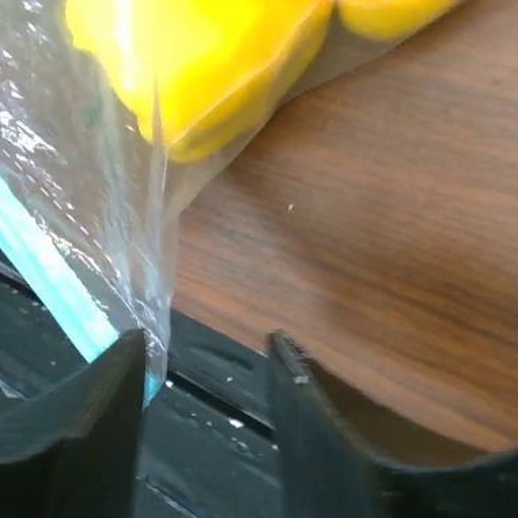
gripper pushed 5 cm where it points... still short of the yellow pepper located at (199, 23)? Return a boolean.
True
